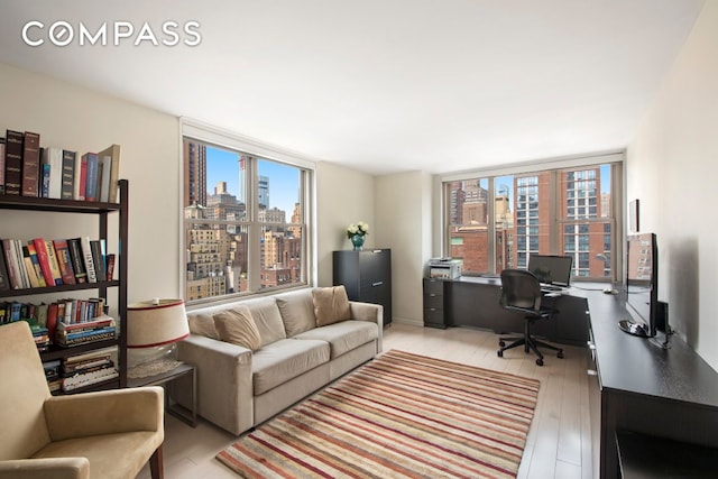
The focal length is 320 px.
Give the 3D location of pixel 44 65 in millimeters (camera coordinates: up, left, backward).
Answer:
(1113, 2014, -2029)

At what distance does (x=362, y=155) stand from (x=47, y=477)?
3844 millimetres

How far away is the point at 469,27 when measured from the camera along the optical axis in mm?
1702

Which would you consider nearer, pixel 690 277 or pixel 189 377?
pixel 690 277

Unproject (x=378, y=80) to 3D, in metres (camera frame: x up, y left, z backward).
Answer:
(1.13, -0.14, -2.26)

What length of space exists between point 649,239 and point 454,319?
3292 mm

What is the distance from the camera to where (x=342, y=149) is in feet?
13.0

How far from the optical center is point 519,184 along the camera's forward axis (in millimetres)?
4793

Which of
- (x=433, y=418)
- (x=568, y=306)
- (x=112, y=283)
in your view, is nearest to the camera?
(x=112, y=283)

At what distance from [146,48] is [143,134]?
0.96 meters

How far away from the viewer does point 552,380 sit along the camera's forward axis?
3.07 metres

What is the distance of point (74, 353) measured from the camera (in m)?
1.80

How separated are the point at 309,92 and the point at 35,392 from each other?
7.82ft

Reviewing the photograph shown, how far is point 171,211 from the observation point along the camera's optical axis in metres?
2.78

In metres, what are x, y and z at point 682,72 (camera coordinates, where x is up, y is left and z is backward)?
(1.00, -1.93, -1.89)

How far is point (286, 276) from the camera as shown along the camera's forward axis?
13.6 feet

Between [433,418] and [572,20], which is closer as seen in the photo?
[572,20]

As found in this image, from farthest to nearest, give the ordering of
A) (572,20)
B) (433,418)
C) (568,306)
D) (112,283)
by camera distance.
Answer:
(568,306) > (433,418) > (112,283) > (572,20)

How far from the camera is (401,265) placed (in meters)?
5.19

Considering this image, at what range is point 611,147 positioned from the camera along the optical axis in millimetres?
3904

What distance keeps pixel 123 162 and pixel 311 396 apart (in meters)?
2.49

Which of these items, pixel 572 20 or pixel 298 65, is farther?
pixel 298 65

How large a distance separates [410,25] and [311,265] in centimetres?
320
